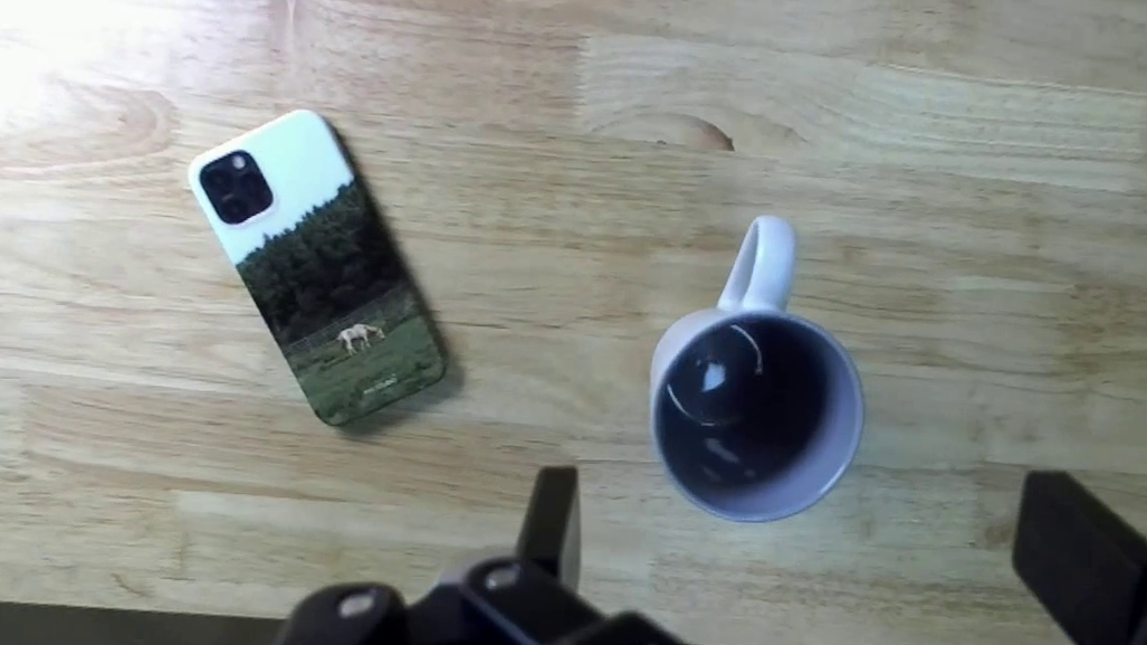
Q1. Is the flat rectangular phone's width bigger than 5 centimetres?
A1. yes

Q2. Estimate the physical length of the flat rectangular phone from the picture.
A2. 15.0 centimetres

